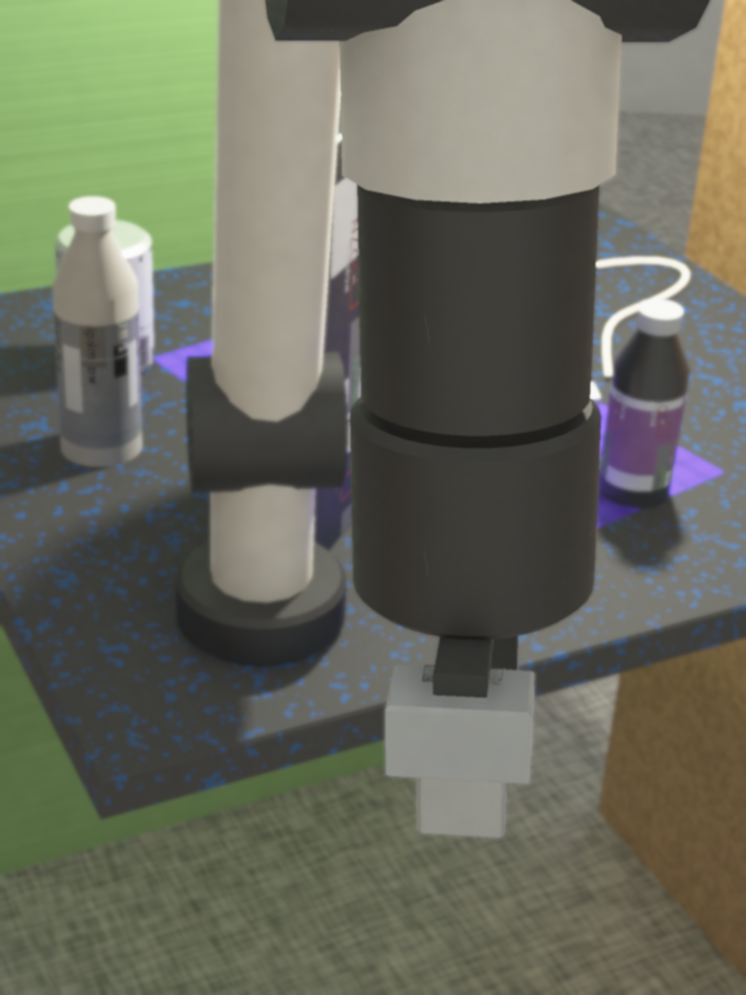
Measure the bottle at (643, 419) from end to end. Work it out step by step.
Physical span ~ 15.1 cm
Opposite edges: (631, 507), (661, 301)
Span in the image = sqrt((661 - 631)**2 + (507 - 301)**2) = 208 px
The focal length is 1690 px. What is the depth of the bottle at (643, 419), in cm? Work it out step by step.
Depth = focal length * physical span / span in the image = 1690 * 15.1 / 208 = 122.7 cm
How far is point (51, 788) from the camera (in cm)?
205.4
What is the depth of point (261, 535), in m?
1.012
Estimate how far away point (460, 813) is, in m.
0.415
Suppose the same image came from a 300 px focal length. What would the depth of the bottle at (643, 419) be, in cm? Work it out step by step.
Depth = focal length * physical span / span in the image = 300 * 15.1 / 208 = 21.8 cm
